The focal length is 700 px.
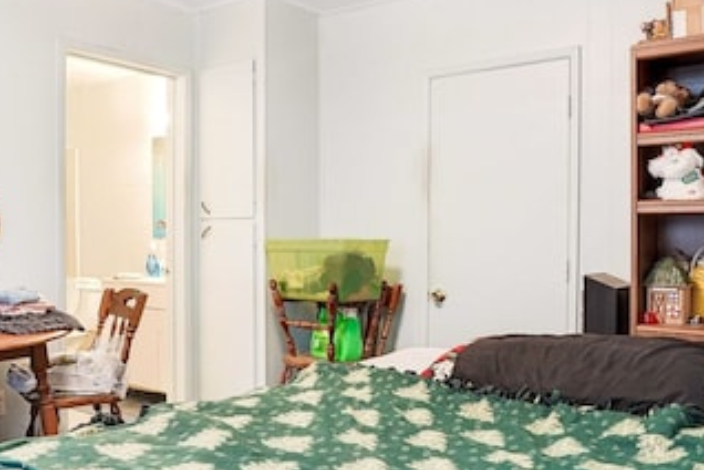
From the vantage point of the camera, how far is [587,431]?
1.63m

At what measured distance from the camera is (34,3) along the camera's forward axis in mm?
3331

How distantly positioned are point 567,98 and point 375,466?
2.56 metres

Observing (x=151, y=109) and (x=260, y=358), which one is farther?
(x=151, y=109)

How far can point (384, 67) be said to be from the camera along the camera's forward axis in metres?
4.11

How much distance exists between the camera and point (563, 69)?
3494mm

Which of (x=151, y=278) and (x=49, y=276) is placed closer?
(x=49, y=276)

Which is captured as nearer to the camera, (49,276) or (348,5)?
(49,276)

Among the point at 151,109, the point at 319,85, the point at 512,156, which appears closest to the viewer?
the point at 512,156

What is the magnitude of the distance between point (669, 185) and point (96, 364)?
2597mm

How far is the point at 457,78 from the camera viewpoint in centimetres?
384

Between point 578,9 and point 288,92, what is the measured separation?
1.63 meters

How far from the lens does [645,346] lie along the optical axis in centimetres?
194

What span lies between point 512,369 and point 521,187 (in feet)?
5.80

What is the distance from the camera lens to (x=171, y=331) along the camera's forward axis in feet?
13.7

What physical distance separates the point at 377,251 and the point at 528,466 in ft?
7.83

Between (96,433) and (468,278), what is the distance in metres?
2.58

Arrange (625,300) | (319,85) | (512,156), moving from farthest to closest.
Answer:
1. (319,85)
2. (512,156)
3. (625,300)

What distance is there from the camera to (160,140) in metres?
5.16

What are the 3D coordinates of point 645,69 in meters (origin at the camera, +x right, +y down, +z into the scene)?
(1.24, -0.71, 3.07)

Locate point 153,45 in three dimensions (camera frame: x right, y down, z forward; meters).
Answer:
(-1.15, -1.09, 3.95)

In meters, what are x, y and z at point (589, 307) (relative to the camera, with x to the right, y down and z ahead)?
(1.01, 0.31, 3.06)

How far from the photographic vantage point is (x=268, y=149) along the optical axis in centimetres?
397
